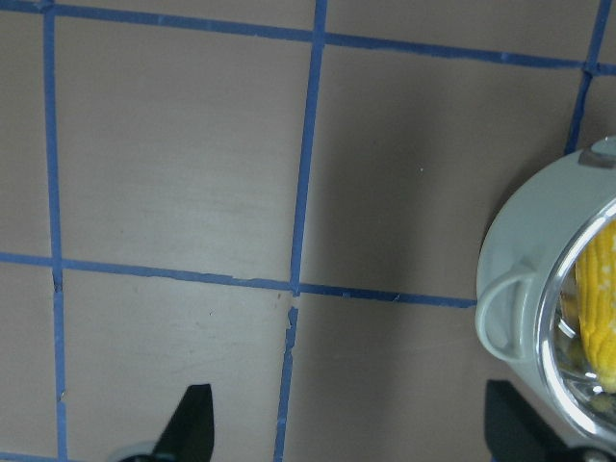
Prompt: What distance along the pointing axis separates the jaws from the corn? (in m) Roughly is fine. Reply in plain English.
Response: Looks like 0.20 meters.

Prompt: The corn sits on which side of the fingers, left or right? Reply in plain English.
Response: Easy: right.

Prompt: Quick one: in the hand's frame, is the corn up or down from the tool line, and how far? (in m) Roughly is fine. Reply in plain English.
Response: 0.01 meters up relative to the gripper axis.

